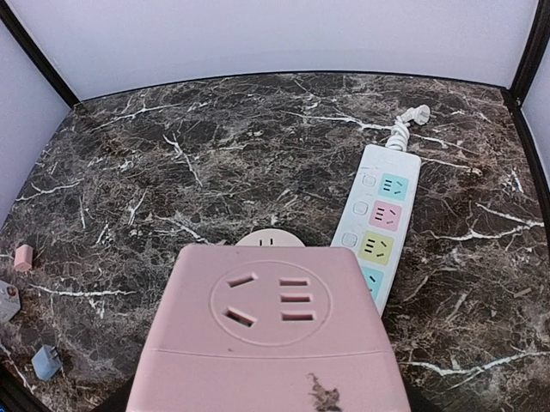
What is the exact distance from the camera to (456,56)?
431 millimetres

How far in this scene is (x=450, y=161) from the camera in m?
0.368

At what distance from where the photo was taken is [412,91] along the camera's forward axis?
1.485 feet

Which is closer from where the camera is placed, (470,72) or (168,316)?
(168,316)

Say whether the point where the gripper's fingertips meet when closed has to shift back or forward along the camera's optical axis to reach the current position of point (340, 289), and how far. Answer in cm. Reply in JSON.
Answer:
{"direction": "back", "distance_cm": 1.7}

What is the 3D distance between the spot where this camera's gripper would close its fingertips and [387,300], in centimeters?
25.3

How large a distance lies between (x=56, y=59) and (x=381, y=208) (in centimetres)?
91.5

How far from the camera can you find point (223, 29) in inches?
20.20

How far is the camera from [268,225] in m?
0.384

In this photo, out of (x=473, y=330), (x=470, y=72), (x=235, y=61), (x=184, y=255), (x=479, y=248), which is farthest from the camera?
(x=235, y=61)

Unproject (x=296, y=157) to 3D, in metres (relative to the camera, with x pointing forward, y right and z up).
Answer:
(0.431, 0.043, 0.073)

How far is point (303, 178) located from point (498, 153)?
314 millimetres

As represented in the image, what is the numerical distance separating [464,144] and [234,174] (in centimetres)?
36.1

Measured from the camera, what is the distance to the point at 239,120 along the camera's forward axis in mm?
502

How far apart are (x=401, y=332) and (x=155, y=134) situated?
0.532 m

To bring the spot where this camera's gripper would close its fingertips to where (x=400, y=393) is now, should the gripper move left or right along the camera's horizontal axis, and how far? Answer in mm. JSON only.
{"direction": "right", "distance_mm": 28}

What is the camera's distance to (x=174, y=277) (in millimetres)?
80

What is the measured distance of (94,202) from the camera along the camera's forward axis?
1.605 feet

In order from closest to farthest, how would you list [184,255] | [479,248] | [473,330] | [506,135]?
[184,255] → [473,330] → [479,248] → [506,135]

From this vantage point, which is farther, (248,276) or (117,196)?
(117,196)

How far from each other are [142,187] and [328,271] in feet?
1.503

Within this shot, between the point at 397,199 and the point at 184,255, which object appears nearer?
the point at 184,255

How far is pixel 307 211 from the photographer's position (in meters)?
0.382

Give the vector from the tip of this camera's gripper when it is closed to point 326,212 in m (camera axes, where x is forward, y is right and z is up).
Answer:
(0.281, 0.077, 0.045)

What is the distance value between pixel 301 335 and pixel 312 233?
0.306 meters

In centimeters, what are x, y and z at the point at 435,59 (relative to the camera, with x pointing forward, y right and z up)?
(45.5, 32.3, 28.3)

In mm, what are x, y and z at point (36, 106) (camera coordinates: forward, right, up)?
(659, -689, 299)
